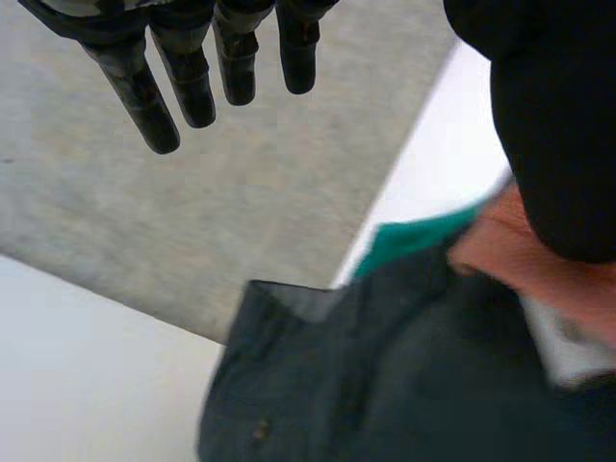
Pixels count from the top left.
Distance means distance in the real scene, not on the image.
range the spot at (227,423) to the spot at (362,169) ... 36.6 cm
range the spot at (363,47) to the spot at (218,281) ... 38.1 cm
range the spot at (30,293) to the spot at (117,228) ... 12.8 cm
the spot at (30,293) z distance from camera ... 46.3 cm
camera-to-spot at (363,47) distance ... 49.9 cm
the spot at (218,281) z-depth ... 55.4 cm
deeper object, the spot at (318,125) vs the spot at (227,423) ... the spot at (318,125)
the spot at (117,228) camera depth ... 52.4 cm
